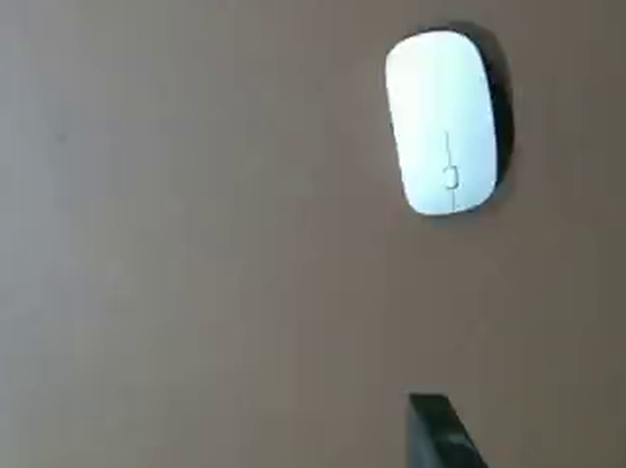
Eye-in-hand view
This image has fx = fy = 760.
Estimate the white mouse's real width, not how big it looks in the image. Roughly is fine.
Answer: 2 inches.
